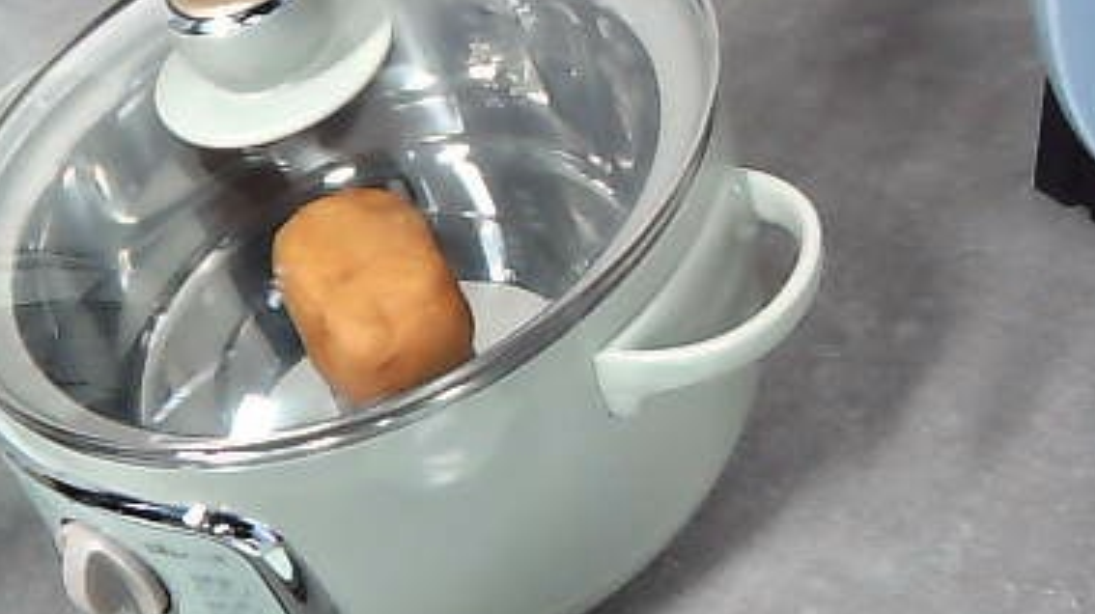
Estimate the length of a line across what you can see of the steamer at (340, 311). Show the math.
True span ≈ 21.7 cm
Opposite edges: (9, 468), (716, 134)
Span in pixels = √((716 − 9)² + (468 − 134)²) = 782 px
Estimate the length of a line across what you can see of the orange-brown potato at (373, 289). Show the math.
True span ≈ 5.2 cm
Opposite edges: (296, 326), (443, 257)
Span in pixels = √((443 − 296)² + (326 − 257)²) = 162 px
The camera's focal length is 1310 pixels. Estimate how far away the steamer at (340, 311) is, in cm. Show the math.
Distance = focal length × true span / span in pixels = 1310 × 21.7 / 782 = 36.4 cm
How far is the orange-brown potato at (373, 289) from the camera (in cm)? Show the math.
Distance = focal length × true span / span in pixels = 1310 × 5.2 / 162 = 42.0 cm
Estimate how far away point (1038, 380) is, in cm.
42.4
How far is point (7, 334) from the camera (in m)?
0.40
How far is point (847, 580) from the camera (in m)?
0.40
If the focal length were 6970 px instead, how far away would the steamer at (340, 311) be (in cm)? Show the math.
Distance = focal length × true span / span in pixels = 6970 × 21.7 / 782 = 193.4 cm
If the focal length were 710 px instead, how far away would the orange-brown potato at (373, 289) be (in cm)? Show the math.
Distance = focal length × true span / span in pixels = 710 × 5.2 / 162 = 22.8 cm
